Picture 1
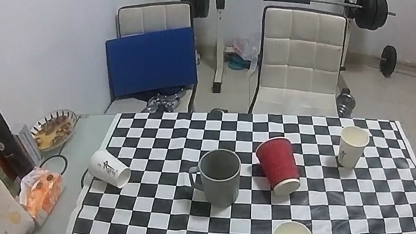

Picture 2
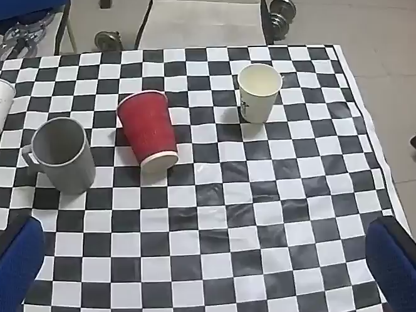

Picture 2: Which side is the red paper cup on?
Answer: Left
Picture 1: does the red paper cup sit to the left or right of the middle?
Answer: Right
